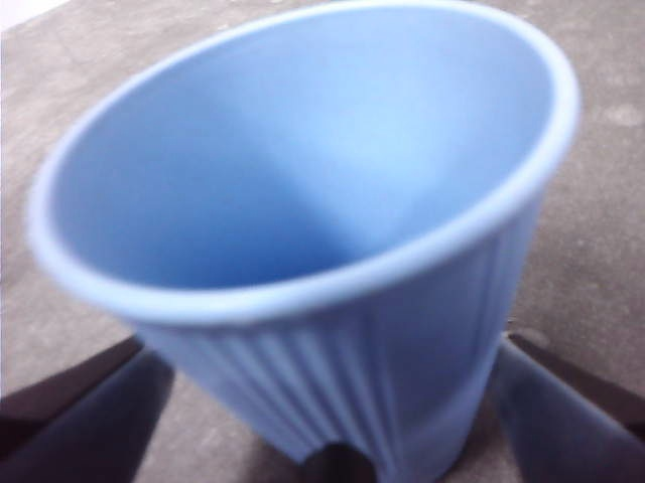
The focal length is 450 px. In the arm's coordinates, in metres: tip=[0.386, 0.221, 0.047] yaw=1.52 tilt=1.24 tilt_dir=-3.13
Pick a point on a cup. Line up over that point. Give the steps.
Cup: pixel (333, 253)
Spot straight below the gripper: (344, 385)
Error right in the picture: about 0.003 m
Error up in the picture: about 0.021 m
Picture right, in the arm's axes = (cos(yaw), sin(yaw)) = (cos(1.52), sin(1.52)) = (0.051, 0.999)
Picture up, in the arm's axes = (-sin(yaw), cos(yaw)) = (-0.999, 0.051)
Move = error right * picture right + error up * picture up = 0.003 * (0.051, 0.999) + 0.021 * (-0.999, 0.051) = (-0.021, 0.004) m
Target = tip + move = (0.386, 0.221) + (-0.021, 0.004) = (0.365, 0.225) m
Distance to move = sqrt((-0.021)^2 + 0.004^2) = 0.021 m
Lined up before moving (within 0.02 m)? 0.021 >= 0.02, so no
